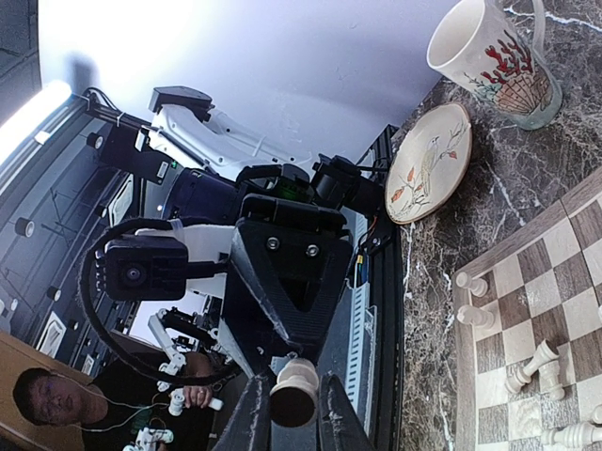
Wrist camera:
Pointing the fingers straight at the patterned mug calls for a shift of 0.159 m to the right and 0.132 m up.
The straight-line distance between the gripper tips and the white pawn @ [477, 286] is 0.233 m.
For the fingertips to be even with the checkered wooden board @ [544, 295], the arm must advance 0.090 m.
Along the tool axis, the patterned mug sits beyond the tool tip by 0.202 m.
Seen from the wrist camera, the checkered wooden board is offset from the fingertips by 0.194 m to the right.
